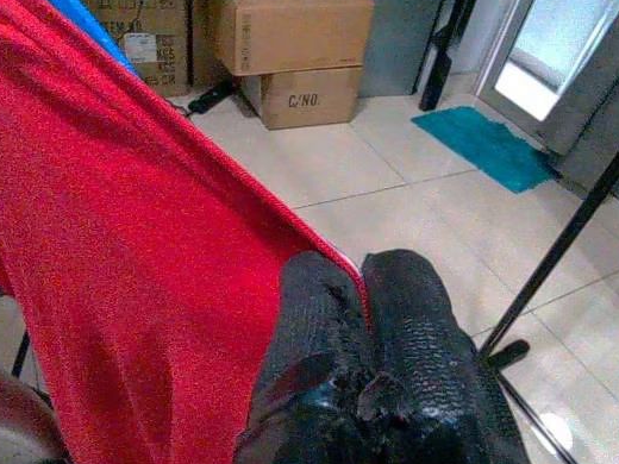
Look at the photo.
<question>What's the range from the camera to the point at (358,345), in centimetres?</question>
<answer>6.8</answer>
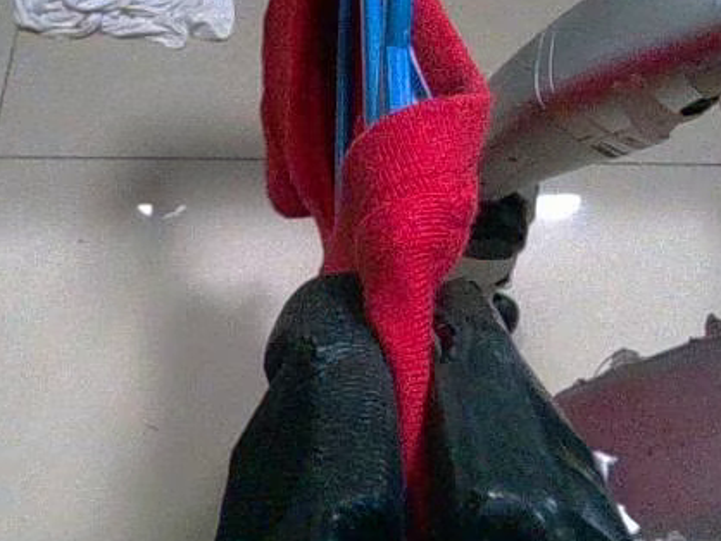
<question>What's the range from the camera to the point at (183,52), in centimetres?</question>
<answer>110.3</answer>
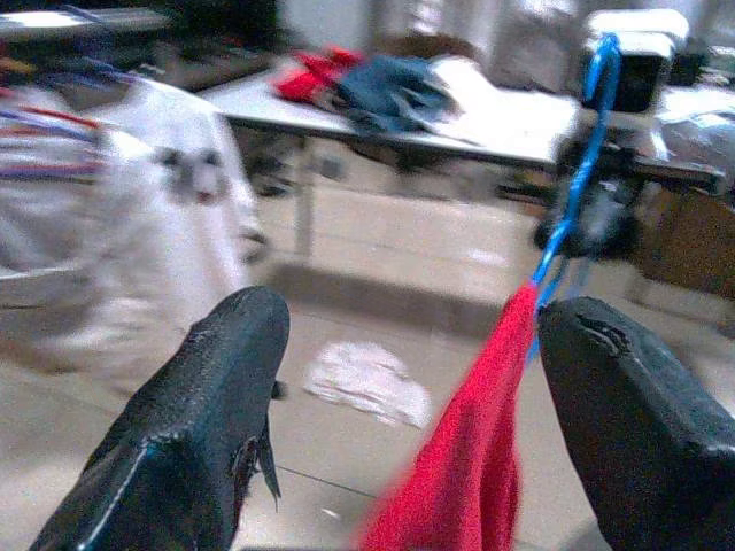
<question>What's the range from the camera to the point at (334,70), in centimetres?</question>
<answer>116.4</answer>
